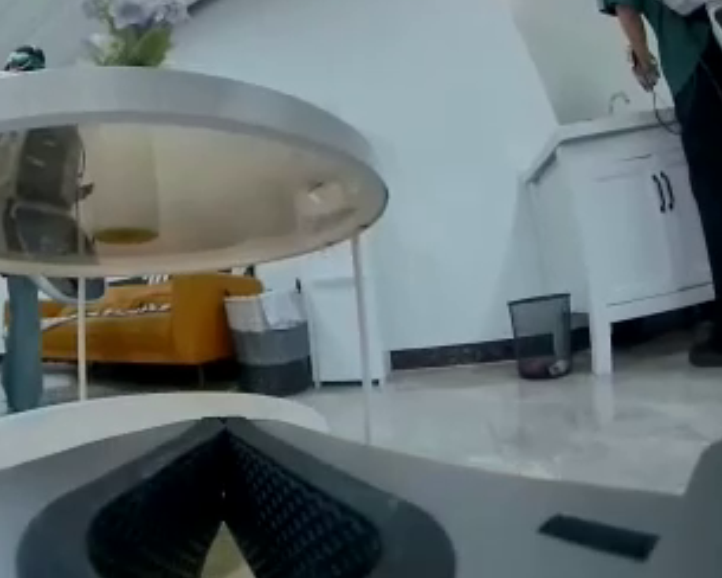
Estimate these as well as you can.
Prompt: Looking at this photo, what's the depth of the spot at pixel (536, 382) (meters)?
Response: 1.289 m.

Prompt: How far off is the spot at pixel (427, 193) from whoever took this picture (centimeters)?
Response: 180.6 cm.

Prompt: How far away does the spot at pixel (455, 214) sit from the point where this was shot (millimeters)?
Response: 1786 mm.

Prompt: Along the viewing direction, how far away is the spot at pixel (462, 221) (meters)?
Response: 1.778 m.

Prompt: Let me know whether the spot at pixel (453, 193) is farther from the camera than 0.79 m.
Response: Yes.

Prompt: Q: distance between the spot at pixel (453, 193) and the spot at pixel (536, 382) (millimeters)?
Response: 930 mm.

